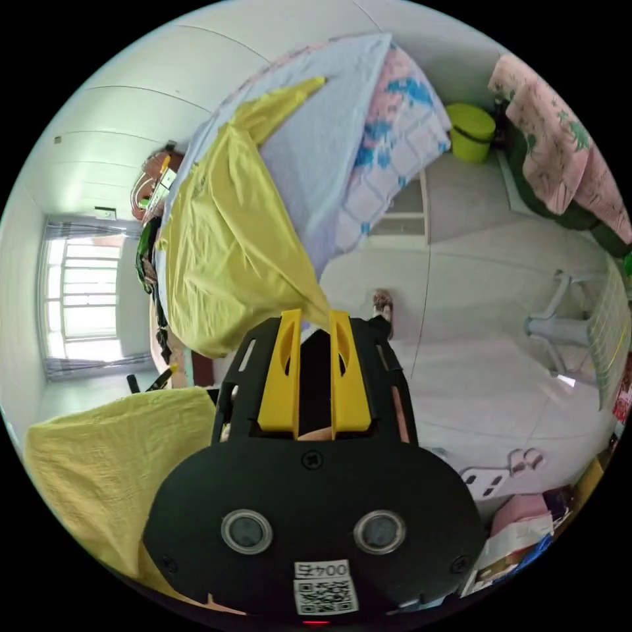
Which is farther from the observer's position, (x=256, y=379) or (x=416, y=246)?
(x=416, y=246)

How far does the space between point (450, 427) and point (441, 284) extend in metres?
0.821

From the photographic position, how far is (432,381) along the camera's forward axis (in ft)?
2.877

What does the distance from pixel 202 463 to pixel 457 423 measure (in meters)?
1.241

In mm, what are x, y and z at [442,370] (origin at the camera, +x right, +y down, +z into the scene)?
(678, 264, 846)

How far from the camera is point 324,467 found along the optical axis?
0.139 feet

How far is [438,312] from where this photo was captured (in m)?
0.853

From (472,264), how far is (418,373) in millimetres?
657

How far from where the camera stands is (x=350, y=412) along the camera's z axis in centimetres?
6.4

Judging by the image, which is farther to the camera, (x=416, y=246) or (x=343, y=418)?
(x=416, y=246)

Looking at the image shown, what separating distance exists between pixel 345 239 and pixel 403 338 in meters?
0.892

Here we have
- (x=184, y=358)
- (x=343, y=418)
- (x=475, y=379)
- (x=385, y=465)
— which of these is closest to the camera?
(x=385, y=465)

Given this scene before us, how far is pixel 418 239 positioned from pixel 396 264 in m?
0.193

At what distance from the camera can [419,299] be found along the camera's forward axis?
0.912 m

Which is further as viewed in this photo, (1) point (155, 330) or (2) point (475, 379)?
(1) point (155, 330)

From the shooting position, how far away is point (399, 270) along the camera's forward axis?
37.92 inches

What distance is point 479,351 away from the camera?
721mm

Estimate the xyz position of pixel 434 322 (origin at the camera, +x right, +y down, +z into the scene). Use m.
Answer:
(0.625, 0.007, 0.869)

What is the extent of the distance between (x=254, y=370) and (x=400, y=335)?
1.035 m

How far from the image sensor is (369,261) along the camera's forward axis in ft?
3.475

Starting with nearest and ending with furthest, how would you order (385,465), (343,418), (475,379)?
1. (385,465)
2. (343,418)
3. (475,379)

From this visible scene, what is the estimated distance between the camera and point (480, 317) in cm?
71.5

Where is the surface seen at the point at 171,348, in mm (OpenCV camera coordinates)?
(-1537, 283, 1572)
